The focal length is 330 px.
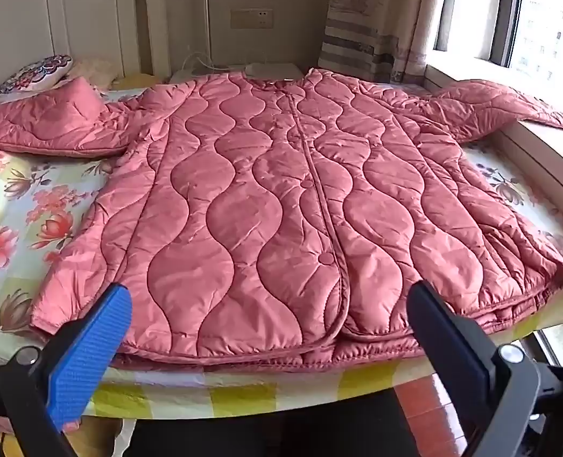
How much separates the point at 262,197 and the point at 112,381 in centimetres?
24.3

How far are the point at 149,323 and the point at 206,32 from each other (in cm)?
123.7

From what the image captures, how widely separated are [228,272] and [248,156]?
18.7 cm

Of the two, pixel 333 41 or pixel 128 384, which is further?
pixel 333 41

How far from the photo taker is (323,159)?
424 mm

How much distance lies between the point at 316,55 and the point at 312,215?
1.226 m

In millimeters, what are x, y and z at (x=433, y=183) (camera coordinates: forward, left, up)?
(393, -195, 54)

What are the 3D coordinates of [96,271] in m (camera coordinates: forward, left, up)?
(0.275, 0.171, -0.044)

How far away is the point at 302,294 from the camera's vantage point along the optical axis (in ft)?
0.877

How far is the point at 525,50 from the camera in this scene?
801 mm

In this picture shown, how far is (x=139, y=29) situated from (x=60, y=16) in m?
0.385

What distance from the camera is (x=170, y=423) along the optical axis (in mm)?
331

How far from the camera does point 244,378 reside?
0.256 meters

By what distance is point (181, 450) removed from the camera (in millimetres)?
303

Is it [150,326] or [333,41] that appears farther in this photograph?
[333,41]

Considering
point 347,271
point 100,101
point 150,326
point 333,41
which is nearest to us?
point 150,326

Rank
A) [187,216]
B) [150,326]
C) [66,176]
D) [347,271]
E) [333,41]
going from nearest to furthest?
[150,326]
[347,271]
[187,216]
[66,176]
[333,41]

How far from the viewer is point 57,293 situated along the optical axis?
23.7cm

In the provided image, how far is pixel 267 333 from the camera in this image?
245 mm

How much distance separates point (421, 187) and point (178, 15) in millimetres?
1241

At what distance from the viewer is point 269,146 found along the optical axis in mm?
442

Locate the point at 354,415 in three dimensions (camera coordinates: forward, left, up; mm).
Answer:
(360, -91, -235)

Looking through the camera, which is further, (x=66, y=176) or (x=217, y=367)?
(x=66, y=176)
